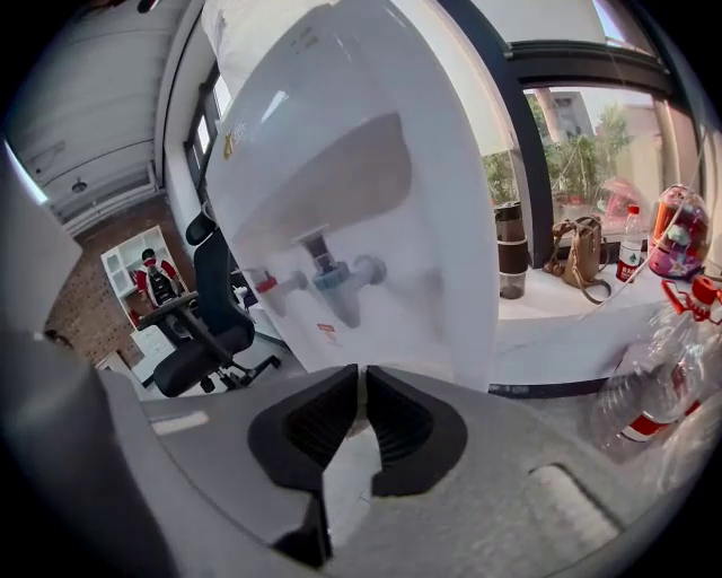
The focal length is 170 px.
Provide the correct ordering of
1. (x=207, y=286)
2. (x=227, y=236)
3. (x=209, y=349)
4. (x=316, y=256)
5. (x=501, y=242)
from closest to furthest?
(x=316, y=256) → (x=227, y=236) → (x=501, y=242) → (x=209, y=349) → (x=207, y=286)

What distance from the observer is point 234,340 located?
2.379 feet

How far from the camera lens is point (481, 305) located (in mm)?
81

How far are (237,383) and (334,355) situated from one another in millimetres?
997

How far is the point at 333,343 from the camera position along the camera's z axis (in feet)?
0.798

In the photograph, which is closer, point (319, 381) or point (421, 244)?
point (319, 381)

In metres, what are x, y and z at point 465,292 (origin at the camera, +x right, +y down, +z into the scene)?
(0.055, 0.005, 0.083)

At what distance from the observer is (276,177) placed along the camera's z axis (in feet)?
0.329

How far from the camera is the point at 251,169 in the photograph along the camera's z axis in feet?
0.342

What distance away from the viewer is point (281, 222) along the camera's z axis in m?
0.144

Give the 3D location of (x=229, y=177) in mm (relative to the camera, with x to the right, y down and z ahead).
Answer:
(-129, -104, 125)

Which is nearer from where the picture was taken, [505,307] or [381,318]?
[381,318]

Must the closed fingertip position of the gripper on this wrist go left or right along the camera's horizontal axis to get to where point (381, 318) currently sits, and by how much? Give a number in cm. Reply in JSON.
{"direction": "right", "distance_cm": 2.7}

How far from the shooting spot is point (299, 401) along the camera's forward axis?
57 mm

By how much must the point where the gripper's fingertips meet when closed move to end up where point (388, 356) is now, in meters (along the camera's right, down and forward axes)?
(0.038, 0.032, 0.084)

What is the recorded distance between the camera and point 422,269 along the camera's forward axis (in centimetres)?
12.1

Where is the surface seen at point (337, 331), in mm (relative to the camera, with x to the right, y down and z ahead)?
(-32, 63, 221)

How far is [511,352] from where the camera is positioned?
36.2cm

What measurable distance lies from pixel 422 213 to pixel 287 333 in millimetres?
277

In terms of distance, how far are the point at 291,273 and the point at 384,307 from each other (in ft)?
0.402

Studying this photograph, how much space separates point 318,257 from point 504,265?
46.7cm

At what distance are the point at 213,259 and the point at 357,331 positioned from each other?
0.985 m

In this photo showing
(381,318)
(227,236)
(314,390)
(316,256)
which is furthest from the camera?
(227,236)

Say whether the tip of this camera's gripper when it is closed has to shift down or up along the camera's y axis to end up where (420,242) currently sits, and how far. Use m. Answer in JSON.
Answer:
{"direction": "up", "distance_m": 0.082}

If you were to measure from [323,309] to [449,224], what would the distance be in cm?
18.1

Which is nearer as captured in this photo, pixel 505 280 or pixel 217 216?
pixel 217 216

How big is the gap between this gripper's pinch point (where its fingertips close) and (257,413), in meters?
0.069
